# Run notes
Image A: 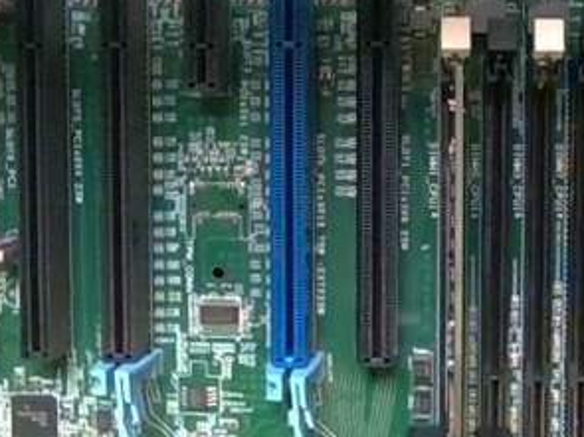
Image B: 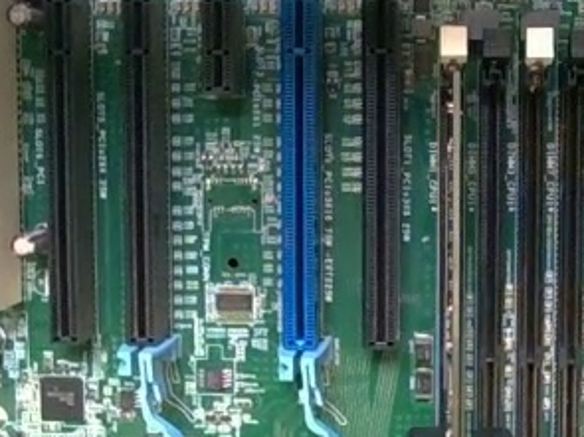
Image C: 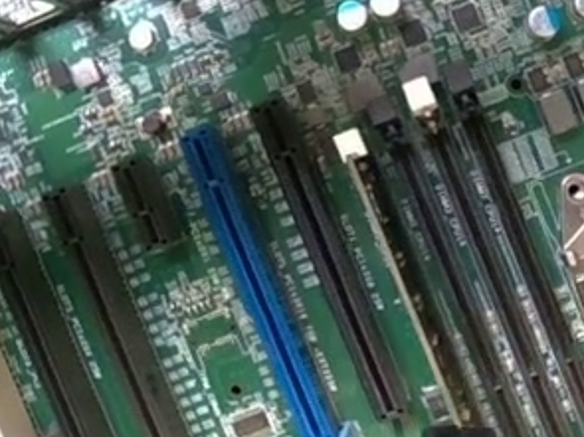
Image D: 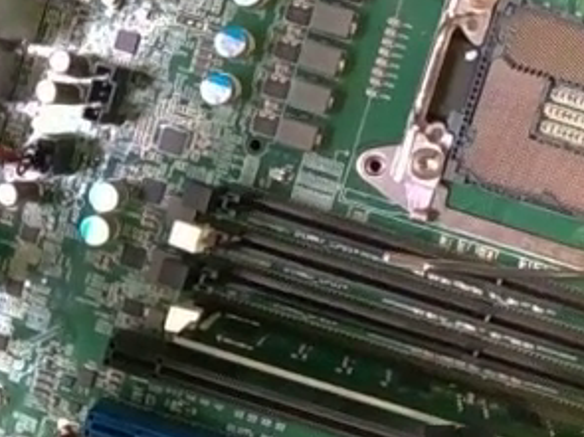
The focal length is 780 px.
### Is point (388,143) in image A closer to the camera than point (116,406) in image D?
yes

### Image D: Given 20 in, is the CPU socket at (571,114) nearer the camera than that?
yes

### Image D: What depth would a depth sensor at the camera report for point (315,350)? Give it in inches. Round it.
8 in

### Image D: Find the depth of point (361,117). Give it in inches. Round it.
8 in

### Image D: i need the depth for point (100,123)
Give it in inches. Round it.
8 in

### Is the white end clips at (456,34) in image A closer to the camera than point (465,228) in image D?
yes

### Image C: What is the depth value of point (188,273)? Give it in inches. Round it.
9 in

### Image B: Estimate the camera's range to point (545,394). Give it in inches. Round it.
8 in

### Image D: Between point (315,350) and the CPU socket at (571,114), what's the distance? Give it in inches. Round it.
4 in

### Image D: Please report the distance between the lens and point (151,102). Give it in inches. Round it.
8 in

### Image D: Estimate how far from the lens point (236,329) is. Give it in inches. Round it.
8 in

